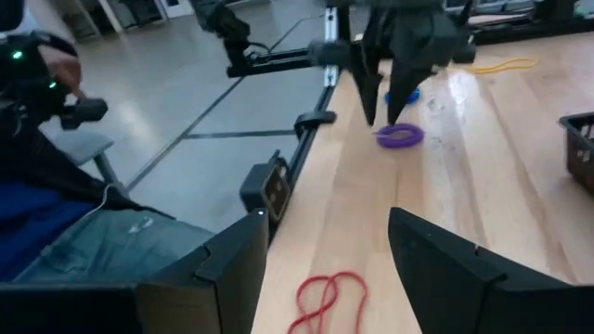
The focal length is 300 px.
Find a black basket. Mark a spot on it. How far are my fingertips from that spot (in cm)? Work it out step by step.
Where the fingertips would meet: pixel (327, 219), depth ≈ 10.9 cm
Black basket: pixel (578, 123), depth ≈ 25.1 cm
Ahead = object depth - fingertip depth = 25.1 - 10.9 = 14.2 cm
Right of the fingertips ≈ 22.6 cm
Down from the fingertips ≈ -5.6 cm
Straight-line distance = √(ahead² + right² + down²) = √(14.2² + 22.6² + (-5.6)²) = 27.3 cm
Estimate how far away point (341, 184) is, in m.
0.334
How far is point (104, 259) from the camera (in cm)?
60.0
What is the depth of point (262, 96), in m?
2.763
